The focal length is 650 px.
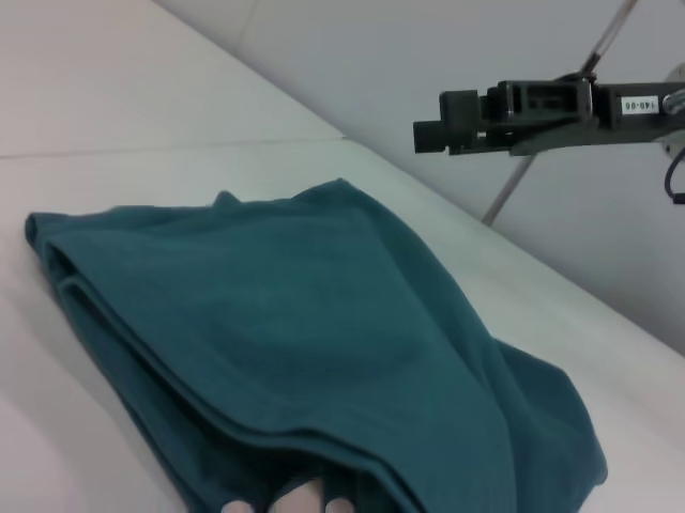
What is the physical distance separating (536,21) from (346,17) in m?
0.217

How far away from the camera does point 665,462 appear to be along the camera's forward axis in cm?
44.5

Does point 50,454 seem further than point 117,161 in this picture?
No

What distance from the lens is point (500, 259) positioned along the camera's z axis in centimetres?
65.3

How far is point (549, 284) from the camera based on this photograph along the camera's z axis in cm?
65.4

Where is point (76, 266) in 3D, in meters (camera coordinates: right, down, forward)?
(-0.104, 0.002, 0.265)

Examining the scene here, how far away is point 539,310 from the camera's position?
0.580 m

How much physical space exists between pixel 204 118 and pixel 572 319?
382 mm

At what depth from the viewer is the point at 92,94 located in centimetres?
51.9

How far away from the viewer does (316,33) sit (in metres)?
0.785

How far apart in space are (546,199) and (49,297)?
1.795 ft

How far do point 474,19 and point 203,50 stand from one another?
0.318 m

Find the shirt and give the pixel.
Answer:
[311, 354]

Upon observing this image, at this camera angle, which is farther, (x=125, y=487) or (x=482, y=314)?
(x=482, y=314)

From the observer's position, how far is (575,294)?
0.665 m

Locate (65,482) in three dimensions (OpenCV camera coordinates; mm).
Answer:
(-91, 75, 222)

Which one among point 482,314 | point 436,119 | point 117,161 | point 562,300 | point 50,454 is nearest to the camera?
point 50,454

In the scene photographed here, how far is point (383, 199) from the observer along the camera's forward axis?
0.641 meters

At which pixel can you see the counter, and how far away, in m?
[97, 429], 0.247 m
